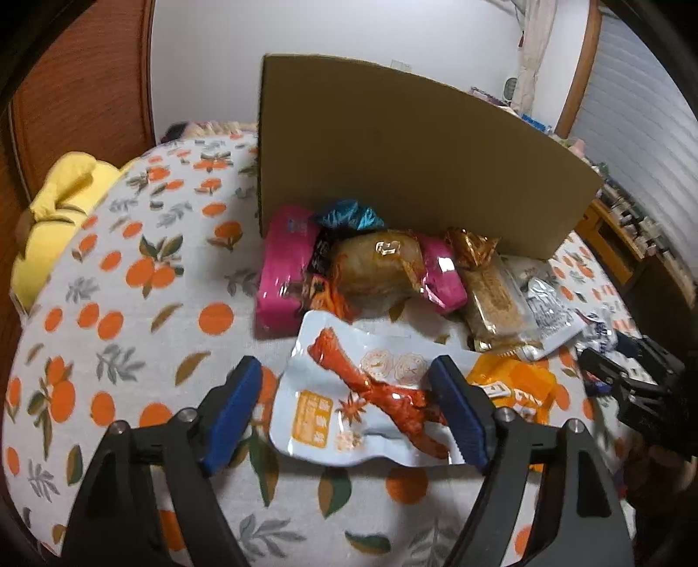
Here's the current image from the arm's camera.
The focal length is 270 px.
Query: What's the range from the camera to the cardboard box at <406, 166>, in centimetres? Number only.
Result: 14.7
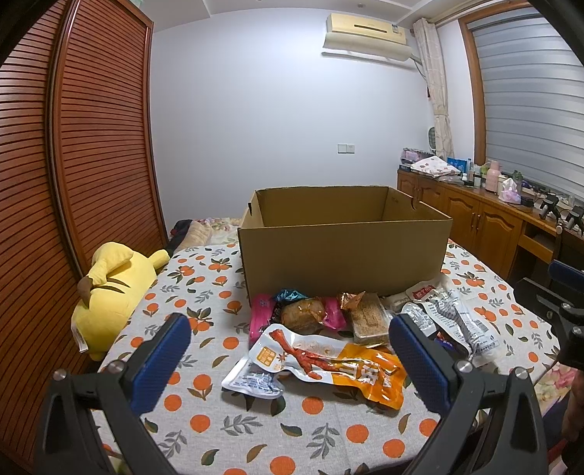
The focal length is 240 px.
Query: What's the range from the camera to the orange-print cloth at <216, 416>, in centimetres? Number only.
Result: 17.2
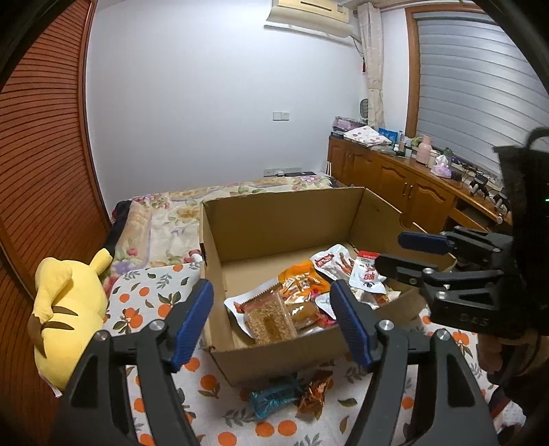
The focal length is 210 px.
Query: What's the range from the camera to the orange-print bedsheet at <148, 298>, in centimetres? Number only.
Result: 29.2
